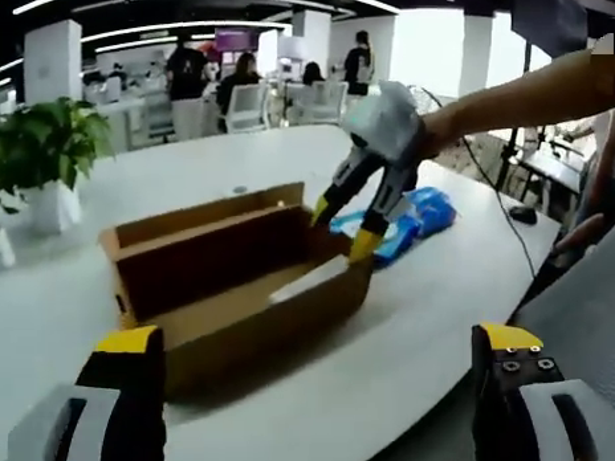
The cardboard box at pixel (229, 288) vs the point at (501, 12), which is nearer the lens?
the cardboard box at pixel (229, 288)
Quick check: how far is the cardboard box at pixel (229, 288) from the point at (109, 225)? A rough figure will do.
35 cm
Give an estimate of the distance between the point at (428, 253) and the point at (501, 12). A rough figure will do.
534 cm
